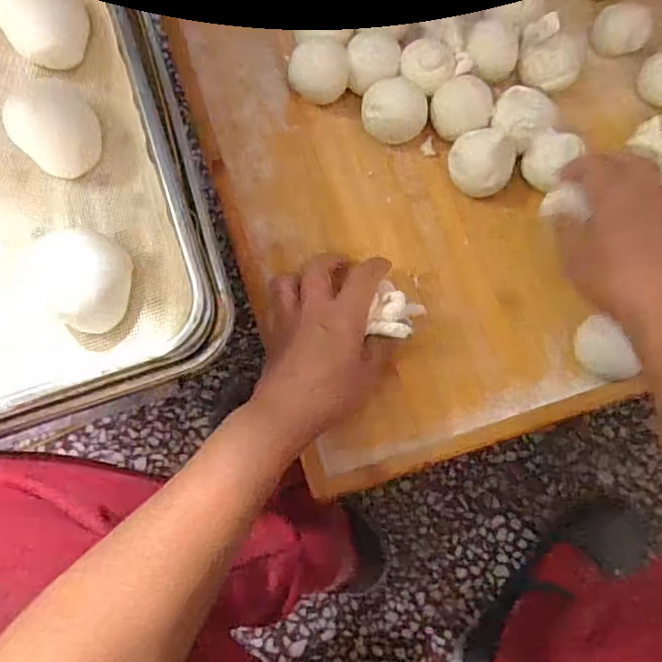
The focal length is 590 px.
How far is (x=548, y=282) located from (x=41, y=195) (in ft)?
1.207

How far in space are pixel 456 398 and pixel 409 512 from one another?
0.257 m

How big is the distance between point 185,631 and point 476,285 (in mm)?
313

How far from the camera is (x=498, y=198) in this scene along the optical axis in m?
0.467

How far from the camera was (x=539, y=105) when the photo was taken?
0.451m

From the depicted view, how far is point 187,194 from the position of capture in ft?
1.255

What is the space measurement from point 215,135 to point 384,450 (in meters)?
0.292

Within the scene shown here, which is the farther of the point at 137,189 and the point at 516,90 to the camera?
the point at 516,90

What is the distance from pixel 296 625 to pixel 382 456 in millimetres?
308

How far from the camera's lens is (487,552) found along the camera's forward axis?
638mm

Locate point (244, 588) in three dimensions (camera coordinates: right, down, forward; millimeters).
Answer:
(-65, 193, 439)

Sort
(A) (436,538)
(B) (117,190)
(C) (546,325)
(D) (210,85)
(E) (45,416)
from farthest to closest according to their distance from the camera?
(A) (436,538) > (D) (210,85) > (C) (546,325) > (B) (117,190) > (E) (45,416)

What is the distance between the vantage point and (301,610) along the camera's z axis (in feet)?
2.074

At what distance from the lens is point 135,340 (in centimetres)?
36.4

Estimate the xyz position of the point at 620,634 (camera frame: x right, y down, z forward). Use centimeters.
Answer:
(22.0, 23.0, 44.5)

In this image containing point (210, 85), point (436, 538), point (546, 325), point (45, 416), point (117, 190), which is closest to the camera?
point (45, 416)

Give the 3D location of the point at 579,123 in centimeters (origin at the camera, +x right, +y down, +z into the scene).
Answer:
(21.1, -17.6, 49.7)

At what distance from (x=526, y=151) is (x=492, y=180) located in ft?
0.114

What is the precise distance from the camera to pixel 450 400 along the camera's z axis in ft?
1.449

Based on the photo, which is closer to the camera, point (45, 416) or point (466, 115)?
point (45, 416)

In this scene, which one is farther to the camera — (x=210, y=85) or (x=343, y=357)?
(x=210, y=85)

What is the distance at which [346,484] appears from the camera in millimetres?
420

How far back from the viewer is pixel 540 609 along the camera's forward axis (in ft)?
1.691
